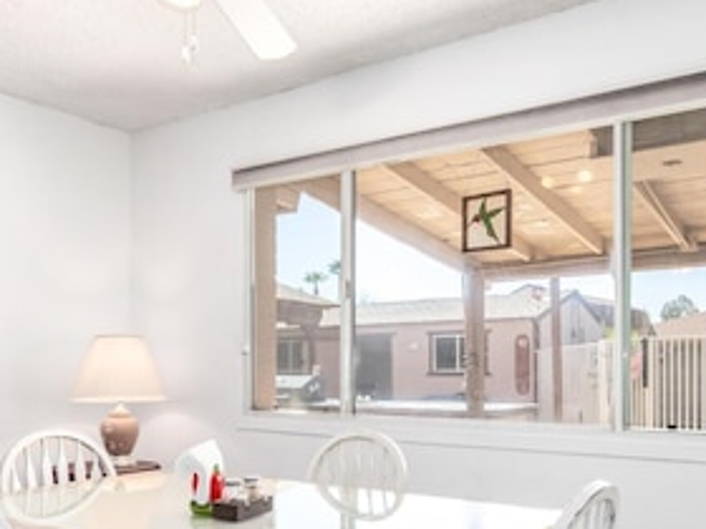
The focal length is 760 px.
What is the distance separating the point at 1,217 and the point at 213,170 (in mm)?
1033

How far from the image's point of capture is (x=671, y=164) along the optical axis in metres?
2.63

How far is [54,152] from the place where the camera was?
160 inches

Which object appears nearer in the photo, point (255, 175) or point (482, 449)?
point (482, 449)

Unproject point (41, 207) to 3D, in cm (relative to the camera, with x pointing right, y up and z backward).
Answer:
(-155, 26, -396)

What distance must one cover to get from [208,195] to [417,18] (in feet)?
5.06

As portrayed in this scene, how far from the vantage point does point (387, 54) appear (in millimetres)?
3309

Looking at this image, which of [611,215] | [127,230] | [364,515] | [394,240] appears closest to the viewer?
[364,515]

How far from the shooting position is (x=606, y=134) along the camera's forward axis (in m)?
2.79

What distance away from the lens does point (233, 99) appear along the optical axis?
3.90 meters

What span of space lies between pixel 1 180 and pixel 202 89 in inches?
41.9

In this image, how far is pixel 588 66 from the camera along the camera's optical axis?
9.18 feet

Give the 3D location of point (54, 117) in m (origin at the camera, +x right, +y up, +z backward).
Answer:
(-1.51, 0.72, -4.08)

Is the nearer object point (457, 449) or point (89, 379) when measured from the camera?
point (457, 449)

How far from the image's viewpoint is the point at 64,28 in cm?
313

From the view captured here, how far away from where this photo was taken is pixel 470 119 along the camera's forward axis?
306 centimetres

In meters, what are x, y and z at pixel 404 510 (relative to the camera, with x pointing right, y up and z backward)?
(0.14, -0.66, -1.96)

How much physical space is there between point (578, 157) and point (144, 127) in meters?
2.49

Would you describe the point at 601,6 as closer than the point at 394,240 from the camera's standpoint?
Yes

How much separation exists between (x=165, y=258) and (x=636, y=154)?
2522 millimetres

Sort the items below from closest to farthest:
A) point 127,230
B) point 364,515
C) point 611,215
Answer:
1. point 364,515
2. point 611,215
3. point 127,230

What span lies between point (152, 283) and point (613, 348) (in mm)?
2576

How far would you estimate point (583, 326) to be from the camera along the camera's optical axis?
2.77 m
